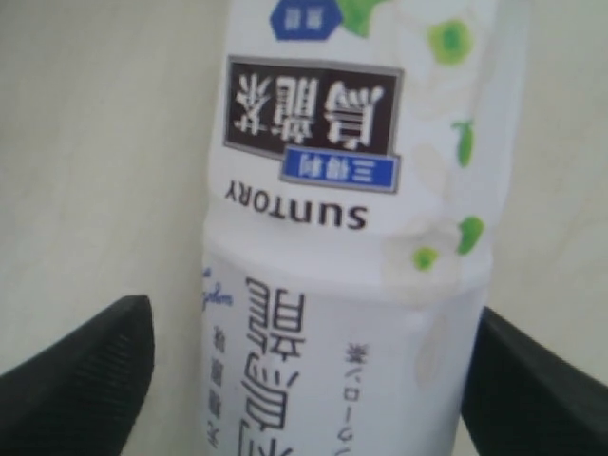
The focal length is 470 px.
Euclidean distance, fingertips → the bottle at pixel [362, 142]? approx 0.063 meters
